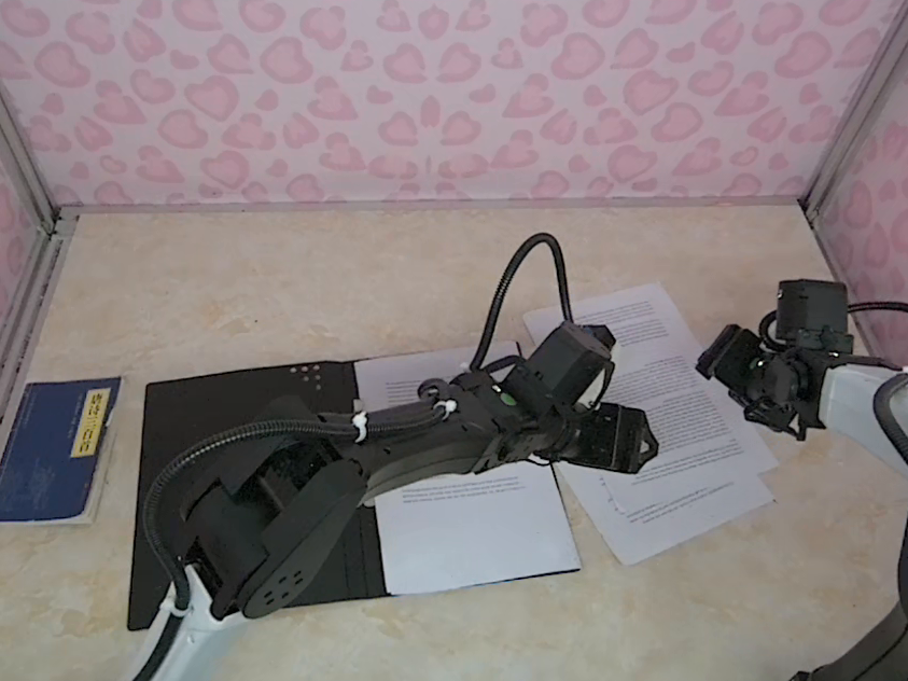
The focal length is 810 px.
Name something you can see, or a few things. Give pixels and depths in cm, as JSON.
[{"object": "blue paperback book", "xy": [53, 456], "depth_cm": 95.6}]
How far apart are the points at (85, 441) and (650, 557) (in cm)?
66.6
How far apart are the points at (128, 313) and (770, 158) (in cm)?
96.4
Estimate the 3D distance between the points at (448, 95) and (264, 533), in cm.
73.9
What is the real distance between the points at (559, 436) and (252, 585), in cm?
36.0
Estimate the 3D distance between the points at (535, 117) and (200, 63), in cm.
47.2
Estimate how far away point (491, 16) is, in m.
1.03
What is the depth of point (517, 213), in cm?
122.6
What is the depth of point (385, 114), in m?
1.14
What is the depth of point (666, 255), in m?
1.18
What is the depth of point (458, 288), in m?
1.15
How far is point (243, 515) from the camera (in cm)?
54.6
